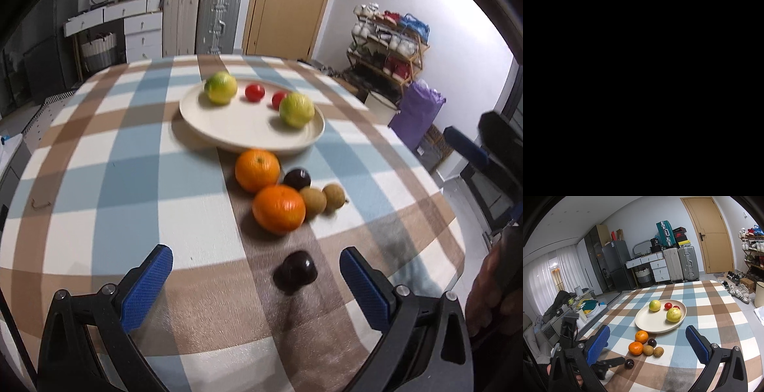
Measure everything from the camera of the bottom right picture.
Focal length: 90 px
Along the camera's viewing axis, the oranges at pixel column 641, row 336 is 0.254 meters out.
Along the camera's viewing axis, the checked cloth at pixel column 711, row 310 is 0.290 meters out.
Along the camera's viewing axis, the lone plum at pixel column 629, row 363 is 0.188 meters out.
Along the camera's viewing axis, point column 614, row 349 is 0.265 meters out.
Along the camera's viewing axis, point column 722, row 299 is 0.317 meters out.
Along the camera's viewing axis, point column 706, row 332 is 0.219 meters out.
